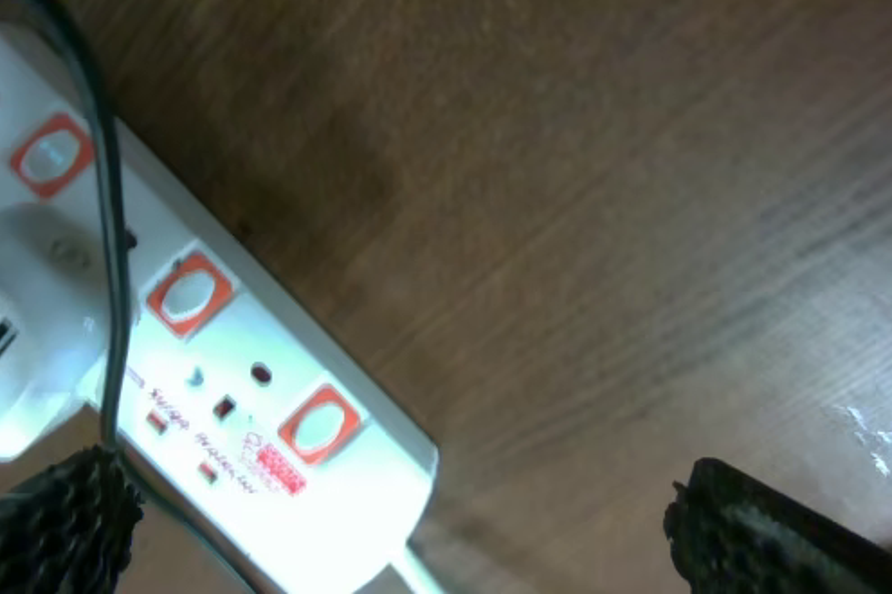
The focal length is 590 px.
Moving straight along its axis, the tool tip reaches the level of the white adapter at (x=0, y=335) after 0.050 metres.
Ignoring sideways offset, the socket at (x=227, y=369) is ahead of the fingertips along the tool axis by 0.074 metres.
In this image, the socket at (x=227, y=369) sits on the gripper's left.
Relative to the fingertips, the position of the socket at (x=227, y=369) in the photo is higher.
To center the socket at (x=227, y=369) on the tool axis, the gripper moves 0.055 metres left and 0.029 metres down.
